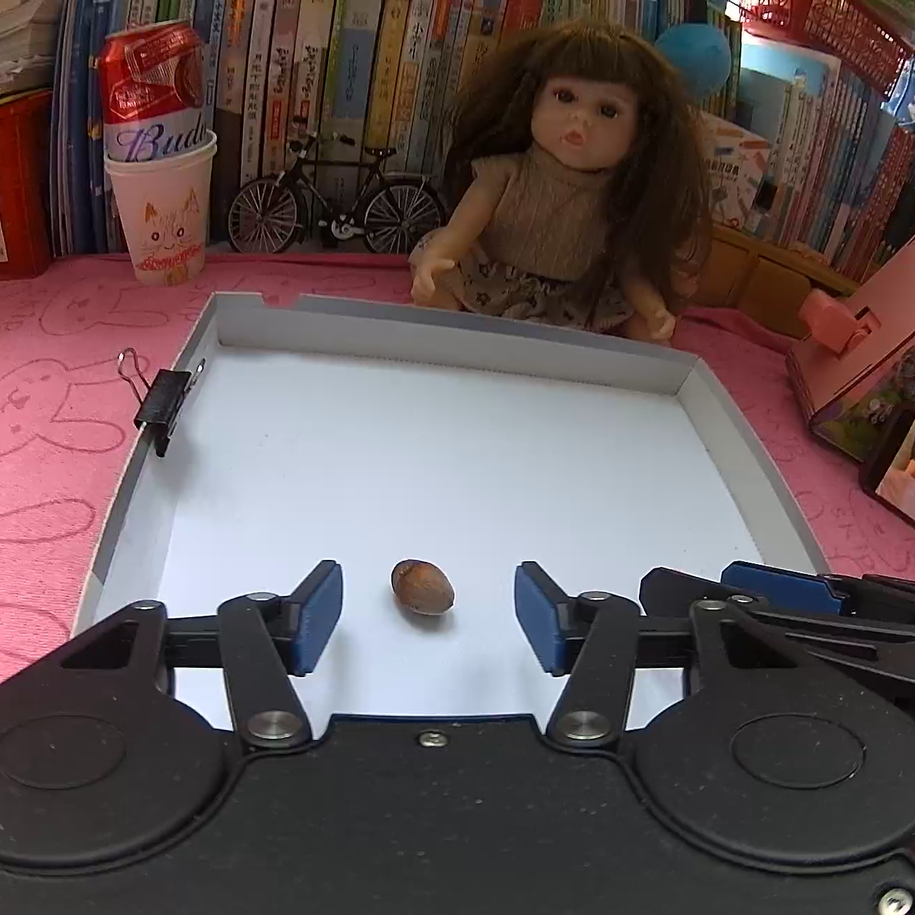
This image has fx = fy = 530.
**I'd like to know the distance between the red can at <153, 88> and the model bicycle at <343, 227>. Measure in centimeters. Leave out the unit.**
18.9

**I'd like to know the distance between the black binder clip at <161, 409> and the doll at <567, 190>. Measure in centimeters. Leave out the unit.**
27.3

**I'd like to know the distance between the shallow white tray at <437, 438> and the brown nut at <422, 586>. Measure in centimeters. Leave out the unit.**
9.4

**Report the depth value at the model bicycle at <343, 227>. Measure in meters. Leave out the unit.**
0.382

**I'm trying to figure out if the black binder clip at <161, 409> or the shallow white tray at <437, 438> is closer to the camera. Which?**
black binder clip

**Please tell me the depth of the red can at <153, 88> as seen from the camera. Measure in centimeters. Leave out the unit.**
22.2

